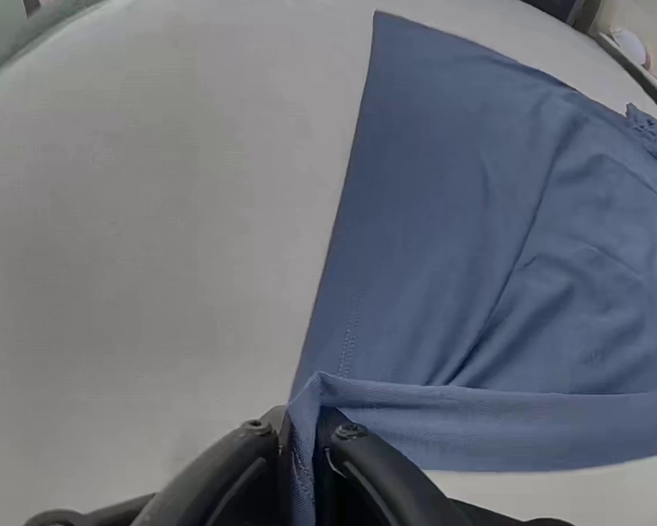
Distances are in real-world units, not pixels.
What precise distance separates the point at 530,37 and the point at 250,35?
57.0cm

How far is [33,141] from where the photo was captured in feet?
0.63

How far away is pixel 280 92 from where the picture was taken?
0.24m

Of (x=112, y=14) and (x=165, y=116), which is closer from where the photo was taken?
(x=165, y=116)

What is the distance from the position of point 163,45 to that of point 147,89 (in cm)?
7.7

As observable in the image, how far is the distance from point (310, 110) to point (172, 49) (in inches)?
6.30

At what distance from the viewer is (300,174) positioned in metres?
0.21

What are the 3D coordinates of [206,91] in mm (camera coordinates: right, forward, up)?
(-96, 231, 139)

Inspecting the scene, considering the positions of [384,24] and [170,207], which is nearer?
[170,207]

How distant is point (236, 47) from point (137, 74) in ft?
0.31

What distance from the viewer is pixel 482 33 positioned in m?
0.39

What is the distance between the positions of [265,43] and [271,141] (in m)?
0.13

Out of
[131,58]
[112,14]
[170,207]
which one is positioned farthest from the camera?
[112,14]

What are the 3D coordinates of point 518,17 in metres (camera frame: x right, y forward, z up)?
(0.479, 0.582, 0.609)

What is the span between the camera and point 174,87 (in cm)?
22.8

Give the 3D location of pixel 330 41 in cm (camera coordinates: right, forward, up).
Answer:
(0.5, 28.2, 22.1)

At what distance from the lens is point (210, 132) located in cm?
21.6

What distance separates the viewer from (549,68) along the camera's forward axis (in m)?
0.38

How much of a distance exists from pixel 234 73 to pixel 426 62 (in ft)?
0.62

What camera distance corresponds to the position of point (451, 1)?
49.1cm

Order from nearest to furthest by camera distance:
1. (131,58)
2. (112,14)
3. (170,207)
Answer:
(170,207)
(131,58)
(112,14)

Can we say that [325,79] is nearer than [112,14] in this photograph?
Yes

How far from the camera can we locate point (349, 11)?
341 mm
